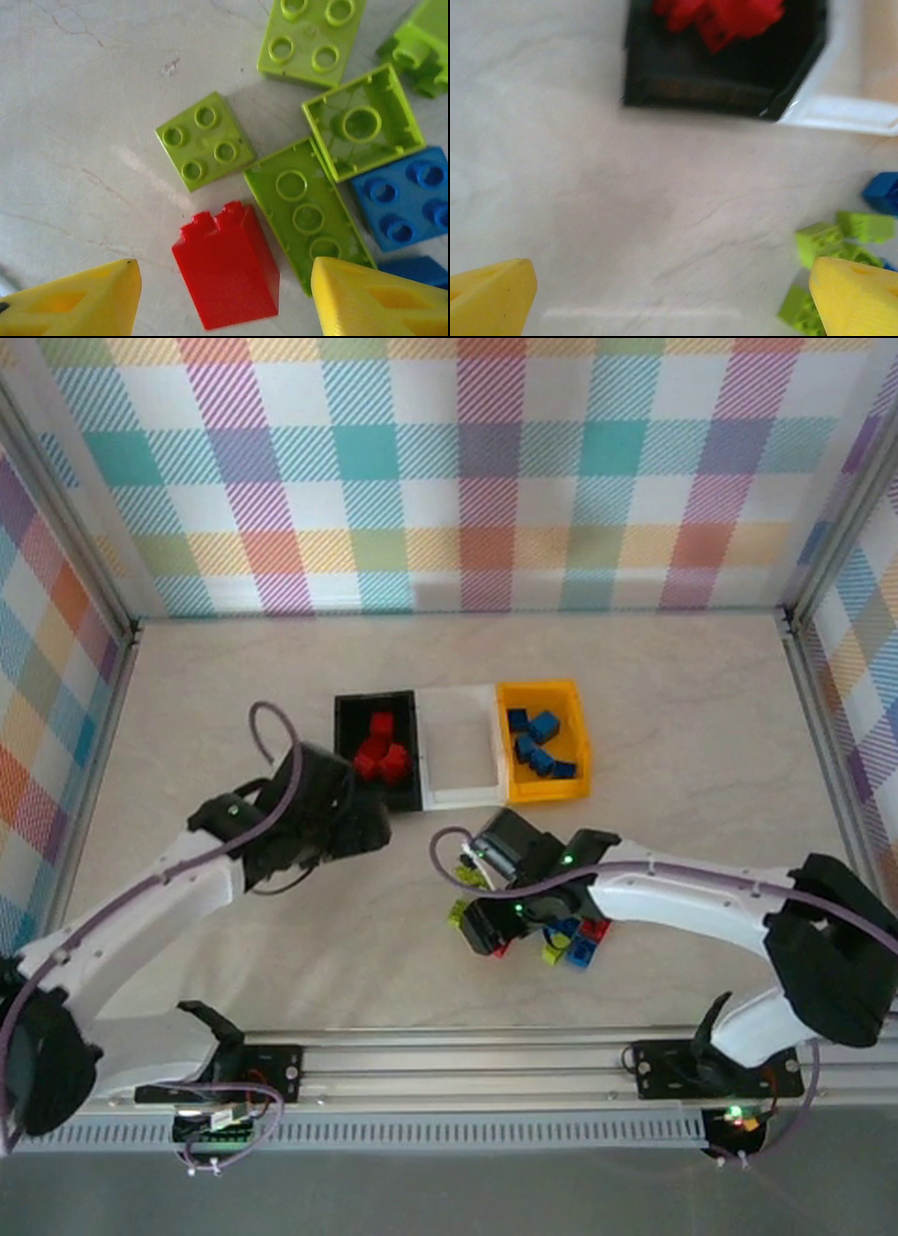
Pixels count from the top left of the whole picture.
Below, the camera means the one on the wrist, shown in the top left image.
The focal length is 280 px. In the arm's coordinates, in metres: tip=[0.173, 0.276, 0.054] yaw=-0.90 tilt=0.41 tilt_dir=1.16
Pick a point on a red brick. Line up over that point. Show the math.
Red brick: at (227, 280)
Where the gripper would land: (231, 257)
Error right in the image ≈ -0.001 m
Error up in the image ≈ -0.009 m
Image right, in the arm's axes = (cos(yaw), sin(yaw)) = (cos(-0.90), sin(-0.90)) = (0.622, -0.783)
Image up, in the arm's axes = (-sin(yaw), cos(yaw)) = (0.783, 0.622)
Move = error right × image right + error up × image up = -0.001 × (0.622, -0.783) + (-0.009) × (0.783, 0.622) = (-0.008, -0.005) m
New position = tip + move = (0.173, 0.276) + (-0.008, -0.005) = (0.165, 0.271) m
Length of the move = √((-0.008)² + (-0.005)²) = 0.009 m
Already lined up (within 0.02 m)? 0.009 < 0.02, so yes
